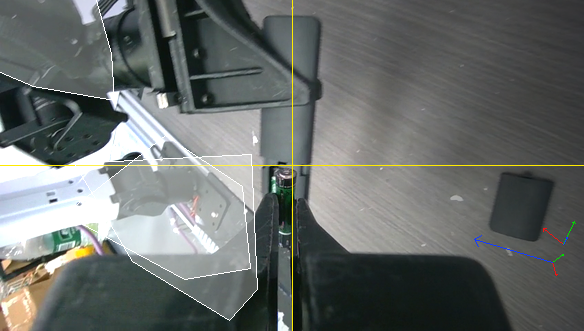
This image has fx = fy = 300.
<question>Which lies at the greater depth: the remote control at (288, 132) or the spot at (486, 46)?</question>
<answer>spot at (486, 46)</answer>
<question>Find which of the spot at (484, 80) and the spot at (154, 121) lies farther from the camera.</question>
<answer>spot at (154, 121)</answer>
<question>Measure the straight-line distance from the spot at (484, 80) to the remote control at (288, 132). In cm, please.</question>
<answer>20.8</answer>
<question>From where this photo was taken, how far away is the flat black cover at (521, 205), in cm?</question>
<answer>26.7</answer>
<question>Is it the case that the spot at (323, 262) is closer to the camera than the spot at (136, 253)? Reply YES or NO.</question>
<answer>YES.</answer>
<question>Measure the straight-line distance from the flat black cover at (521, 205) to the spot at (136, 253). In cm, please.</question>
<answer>74.1</answer>
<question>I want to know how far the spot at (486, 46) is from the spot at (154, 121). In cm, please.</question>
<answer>56.7</answer>
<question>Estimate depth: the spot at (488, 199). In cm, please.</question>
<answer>28.6</answer>
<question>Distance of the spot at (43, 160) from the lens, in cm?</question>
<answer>26.4</answer>
